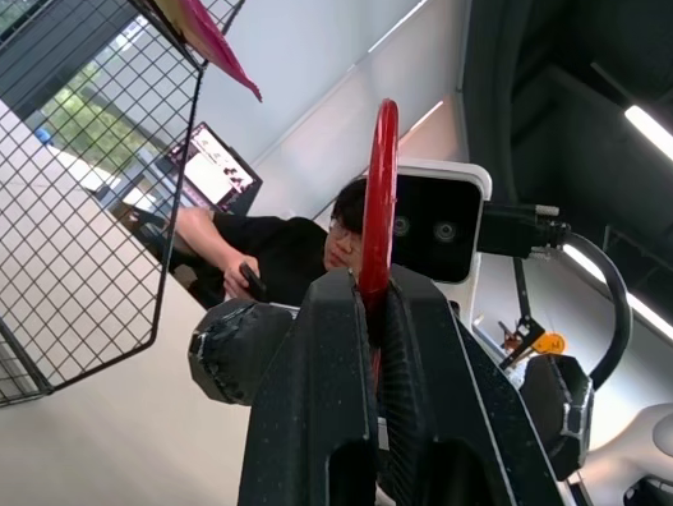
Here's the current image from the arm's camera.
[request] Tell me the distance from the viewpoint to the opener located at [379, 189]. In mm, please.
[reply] 88
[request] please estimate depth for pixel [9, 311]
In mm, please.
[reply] 329
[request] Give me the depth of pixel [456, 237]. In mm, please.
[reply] 186
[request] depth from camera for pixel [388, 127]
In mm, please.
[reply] 93
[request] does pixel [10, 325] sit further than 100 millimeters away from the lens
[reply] yes
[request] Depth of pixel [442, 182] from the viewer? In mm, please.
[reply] 182
